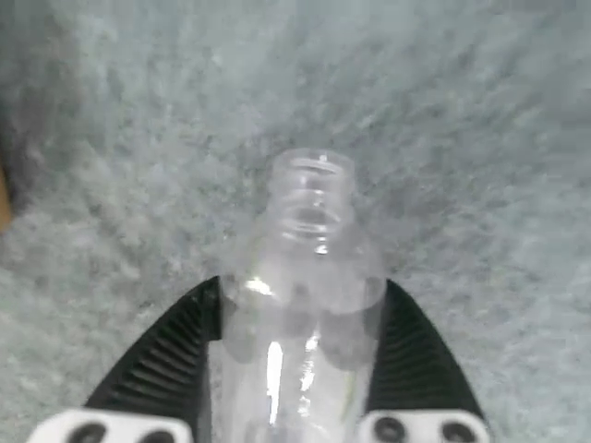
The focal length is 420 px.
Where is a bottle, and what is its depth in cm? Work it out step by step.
Position in the image: (305, 279)
Edges: (222, 295), (383, 295)
Size in the image = 383 - 222 = 161 px
Physical size ~ 4.9 cm
Depth = focal length * physical size / size in the image = 420 * 4.9 / 161 = 12.8 cm
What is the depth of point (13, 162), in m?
0.127
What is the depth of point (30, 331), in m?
0.157
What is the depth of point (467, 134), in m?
0.118
